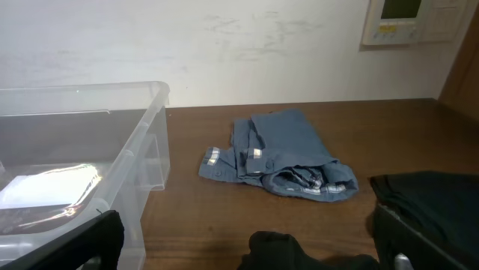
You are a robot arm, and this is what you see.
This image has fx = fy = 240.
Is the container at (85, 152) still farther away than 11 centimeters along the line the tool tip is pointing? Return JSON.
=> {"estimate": true}
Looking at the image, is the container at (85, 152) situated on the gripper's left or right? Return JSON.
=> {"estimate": "left"}
